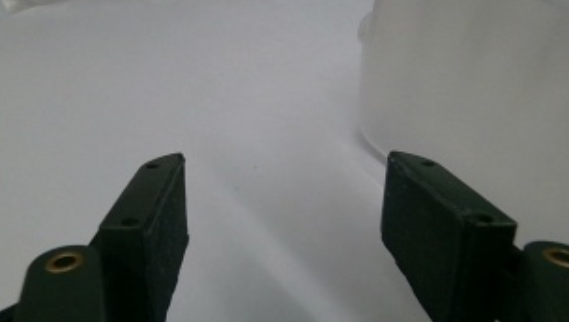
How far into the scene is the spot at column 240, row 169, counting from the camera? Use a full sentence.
The spot at column 240, row 169 has a depth from the camera of 173 mm.
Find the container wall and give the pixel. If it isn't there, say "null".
column 510, row 88
